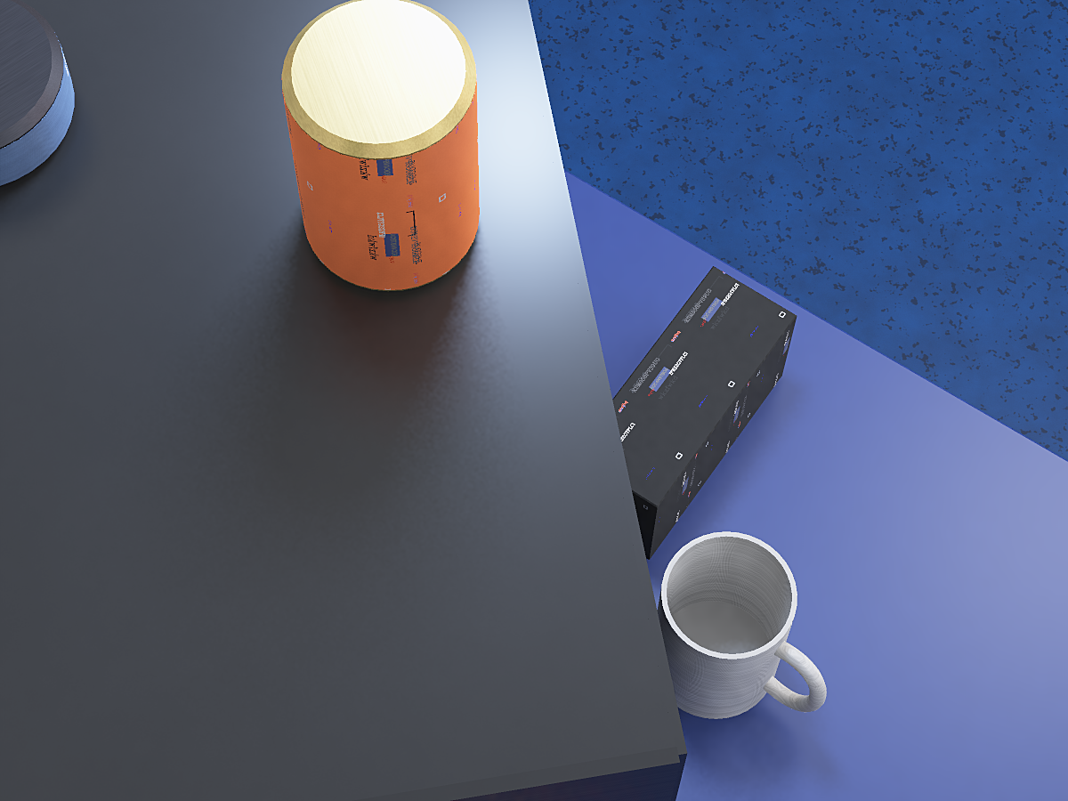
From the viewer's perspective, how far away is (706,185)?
7.671ft

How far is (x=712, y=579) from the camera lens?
1.36 meters

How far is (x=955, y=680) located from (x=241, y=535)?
0.64m

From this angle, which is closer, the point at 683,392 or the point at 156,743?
the point at 156,743

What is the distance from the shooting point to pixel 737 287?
1.40m

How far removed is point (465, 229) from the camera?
902 mm

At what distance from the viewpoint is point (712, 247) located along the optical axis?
90.74 inches

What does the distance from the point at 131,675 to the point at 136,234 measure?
0.20 m

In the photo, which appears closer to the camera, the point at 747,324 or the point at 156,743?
the point at 156,743

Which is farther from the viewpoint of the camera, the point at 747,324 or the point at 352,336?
the point at 747,324

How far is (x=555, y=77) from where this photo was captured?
2396mm

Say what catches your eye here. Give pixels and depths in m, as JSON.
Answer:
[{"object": "can", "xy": [384, 141], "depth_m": 0.819}]

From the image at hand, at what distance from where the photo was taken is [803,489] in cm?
142.9

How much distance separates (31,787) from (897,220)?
164.0cm

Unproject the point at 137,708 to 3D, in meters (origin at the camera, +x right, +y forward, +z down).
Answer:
(-0.151, 0.836, 0.117)

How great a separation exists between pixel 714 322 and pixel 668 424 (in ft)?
0.25

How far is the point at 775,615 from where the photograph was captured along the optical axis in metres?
1.34

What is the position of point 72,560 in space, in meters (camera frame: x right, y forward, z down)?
(-0.181, 0.862, 0.063)
